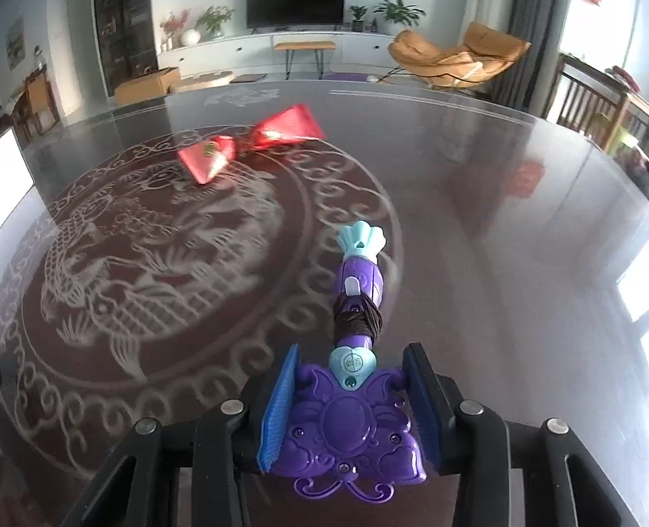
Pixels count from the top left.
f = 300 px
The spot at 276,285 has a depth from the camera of 192 mm.
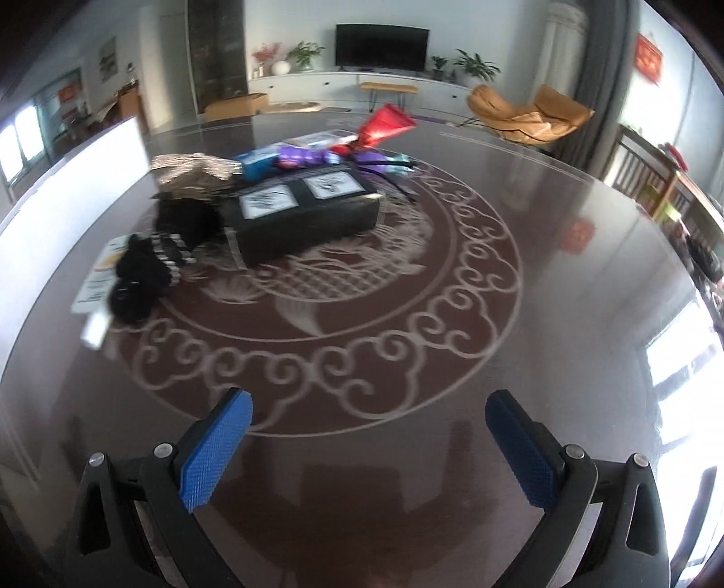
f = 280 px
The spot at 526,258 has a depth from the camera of 202 mm.
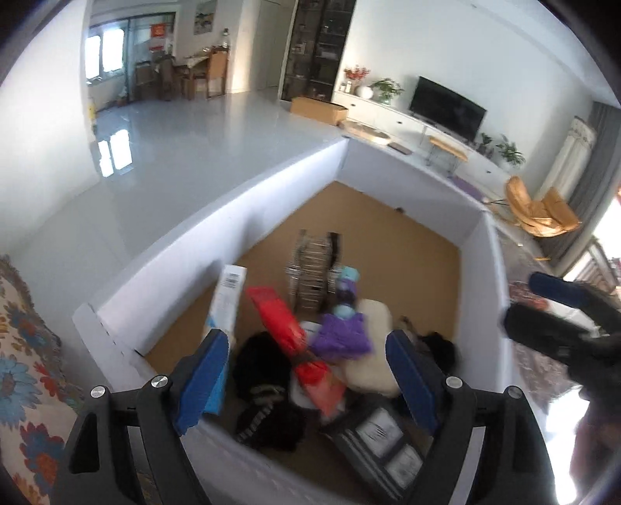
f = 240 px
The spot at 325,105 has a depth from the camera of 2247 mm.
